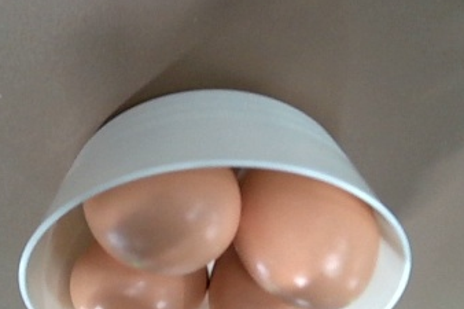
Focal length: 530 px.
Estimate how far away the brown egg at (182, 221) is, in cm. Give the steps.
Actual size ≈ 3.9 cm
Opposite edges: (96, 238), (239, 211)
Size in the image = √((239 − 96)² + (238 − 211)²) = 146 px
Distance = focal length × actual size / size in the image = 530 × 3.9 / 146 = 14.2 cm
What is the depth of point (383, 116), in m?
0.17
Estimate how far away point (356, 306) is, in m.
0.17
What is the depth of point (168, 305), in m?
0.18
